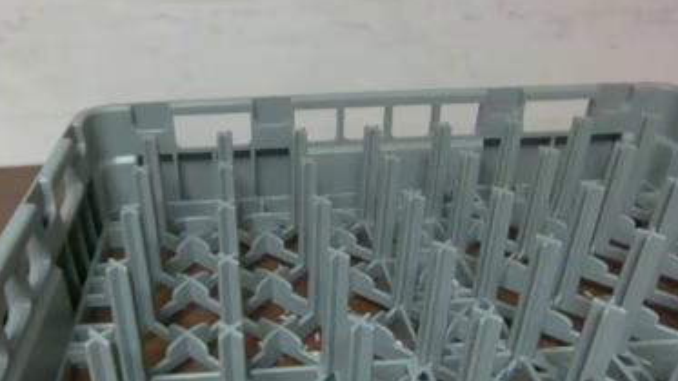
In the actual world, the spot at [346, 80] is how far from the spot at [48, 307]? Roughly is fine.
From the spot at [346, 80] to the spot at [48, 307] it is 15 inches.
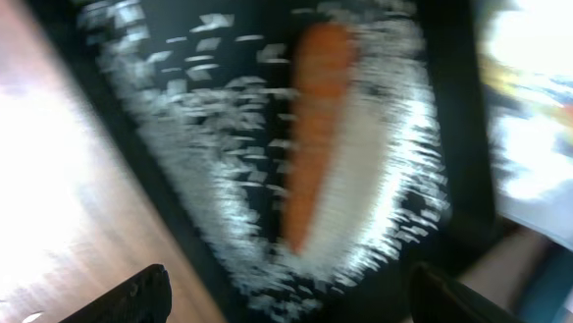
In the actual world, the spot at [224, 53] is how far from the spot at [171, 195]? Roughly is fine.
From the spot at [224, 53] to the spot at [171, 195] it is 3 inches.
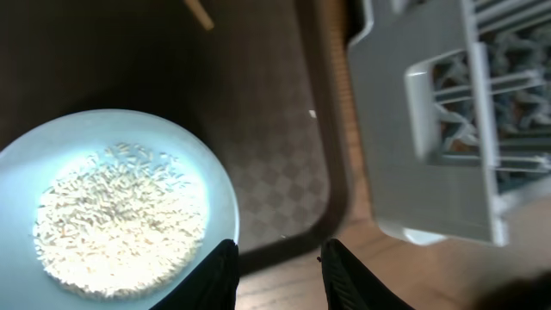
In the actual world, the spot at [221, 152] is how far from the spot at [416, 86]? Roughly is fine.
From the spot at [221, 152] to the spot at [416, 86] it is 5 inches.
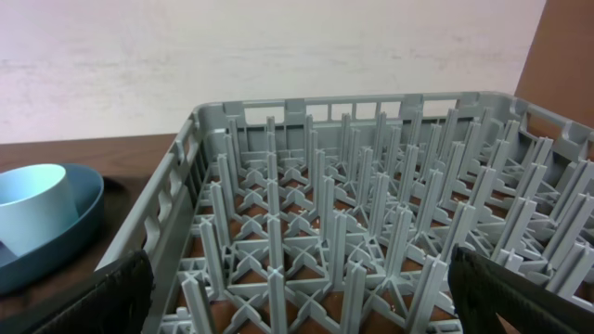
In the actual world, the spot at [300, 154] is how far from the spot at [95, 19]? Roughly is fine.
From the spot at [300, 154] to the spot at [95, 19] it is 16 inches.
